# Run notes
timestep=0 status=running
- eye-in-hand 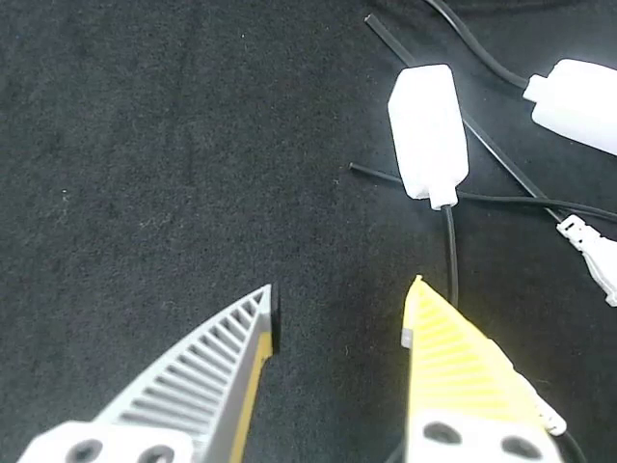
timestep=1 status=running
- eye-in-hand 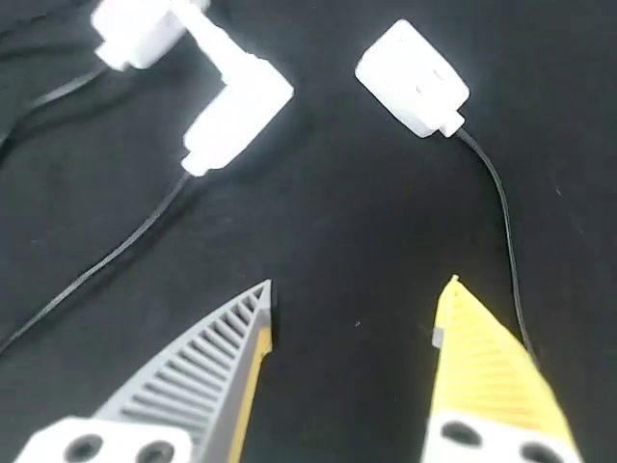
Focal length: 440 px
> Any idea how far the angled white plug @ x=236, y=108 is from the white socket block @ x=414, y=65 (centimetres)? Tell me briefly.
Going straight from the angled white plug @ x=236, y=108 to the white socket block @ x=414, y=65 covers 8.7 centimetres.
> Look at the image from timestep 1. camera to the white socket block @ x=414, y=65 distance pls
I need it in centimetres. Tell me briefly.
The white socket block @ x=414, y=65 has a depth from the camera of 20.8 centimetres.
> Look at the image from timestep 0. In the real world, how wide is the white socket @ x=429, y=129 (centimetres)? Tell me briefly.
The white socket @ x=429, y=129 is roughly 2.7 centimetres across.
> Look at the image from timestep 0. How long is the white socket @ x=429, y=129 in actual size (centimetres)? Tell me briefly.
The real-world length of the white socket @ x=429, y=129 comes to approximately 5.8 centimetres.
